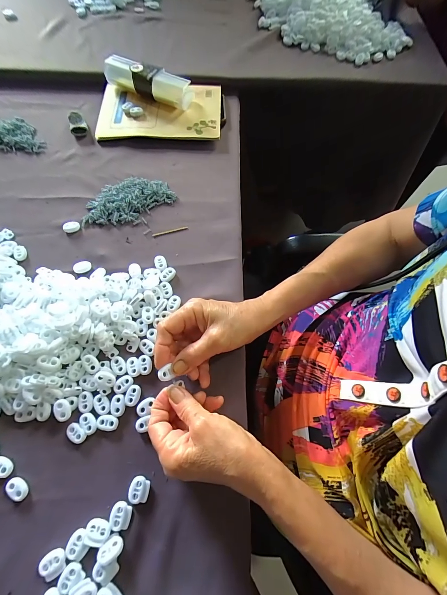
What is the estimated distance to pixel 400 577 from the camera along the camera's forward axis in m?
0.20

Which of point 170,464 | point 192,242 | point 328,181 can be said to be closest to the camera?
point 170,464

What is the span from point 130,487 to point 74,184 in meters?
0.41

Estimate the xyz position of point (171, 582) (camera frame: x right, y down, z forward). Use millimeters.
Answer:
(-46, 255, 235)

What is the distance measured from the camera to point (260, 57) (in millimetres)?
522

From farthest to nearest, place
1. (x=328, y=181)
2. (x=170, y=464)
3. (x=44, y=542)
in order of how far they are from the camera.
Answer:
(x=328, y=181) > (x=44, y=542) > (x=170, y=464)

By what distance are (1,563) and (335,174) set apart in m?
0.87

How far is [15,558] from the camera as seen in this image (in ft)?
0.79

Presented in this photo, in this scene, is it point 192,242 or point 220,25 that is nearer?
point 192,242

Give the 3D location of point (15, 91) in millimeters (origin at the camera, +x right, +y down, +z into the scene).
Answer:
(-389, -386, 493)

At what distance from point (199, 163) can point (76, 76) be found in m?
0.31

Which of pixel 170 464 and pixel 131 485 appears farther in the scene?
pixel 131 485

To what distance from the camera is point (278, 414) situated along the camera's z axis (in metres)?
0.31

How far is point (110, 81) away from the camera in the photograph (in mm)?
475

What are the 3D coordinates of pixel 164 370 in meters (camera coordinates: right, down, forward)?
(-0.059, 0.072, 0.261)

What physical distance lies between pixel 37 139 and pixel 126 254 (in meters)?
0.29

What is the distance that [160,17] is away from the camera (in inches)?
22.34

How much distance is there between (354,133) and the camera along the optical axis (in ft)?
1.93

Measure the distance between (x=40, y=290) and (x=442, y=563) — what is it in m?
0.45

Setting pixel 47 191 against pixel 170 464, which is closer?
pixel 170 464

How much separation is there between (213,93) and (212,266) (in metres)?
0.35

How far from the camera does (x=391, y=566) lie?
203 mm

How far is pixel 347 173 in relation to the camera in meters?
0.68
